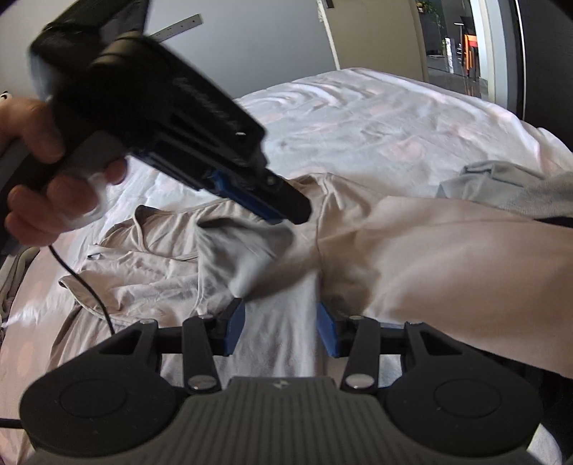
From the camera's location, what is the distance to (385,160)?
339 millimetres

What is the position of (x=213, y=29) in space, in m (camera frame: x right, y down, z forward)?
(-0.448, -1.387, 1.303)

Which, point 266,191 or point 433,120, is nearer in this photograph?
point 266,191

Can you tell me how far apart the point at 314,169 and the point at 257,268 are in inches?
8.86

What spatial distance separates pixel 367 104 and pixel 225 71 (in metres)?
1.397

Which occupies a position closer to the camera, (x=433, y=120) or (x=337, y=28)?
(x=433, y=120)

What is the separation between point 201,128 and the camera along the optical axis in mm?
94

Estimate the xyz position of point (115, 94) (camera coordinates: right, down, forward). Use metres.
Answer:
(-0.061, -0.054, 0.073)

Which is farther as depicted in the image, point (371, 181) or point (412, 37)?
point (412, 37)

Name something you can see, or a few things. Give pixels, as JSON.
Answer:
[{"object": "cable", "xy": [90, 290]}]

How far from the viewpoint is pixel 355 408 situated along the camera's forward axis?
1.84 inches

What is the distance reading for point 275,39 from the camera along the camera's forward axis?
54.99 inches

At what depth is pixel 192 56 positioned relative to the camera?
1.396 meters

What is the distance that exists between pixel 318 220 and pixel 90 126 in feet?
0.750

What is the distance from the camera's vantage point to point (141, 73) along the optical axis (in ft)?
0.236

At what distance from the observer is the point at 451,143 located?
1.085 ft

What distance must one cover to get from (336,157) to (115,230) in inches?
15.06

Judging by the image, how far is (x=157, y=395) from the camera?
1.89 inches
